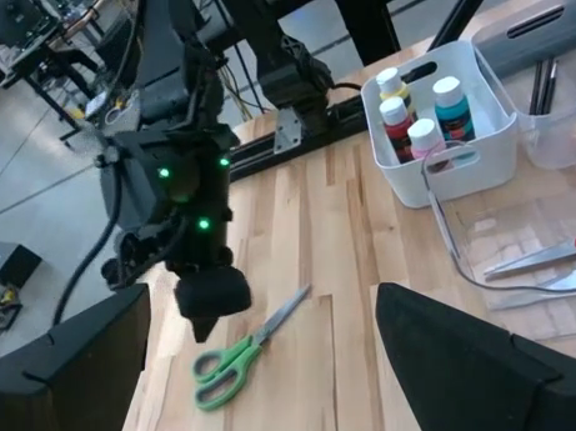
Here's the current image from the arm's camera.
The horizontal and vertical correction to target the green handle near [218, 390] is 2.4 centimetres left and 28.9 centimetres down.
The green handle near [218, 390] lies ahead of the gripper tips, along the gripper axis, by 28.6 centimetres.
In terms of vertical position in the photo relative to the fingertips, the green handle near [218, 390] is further down.
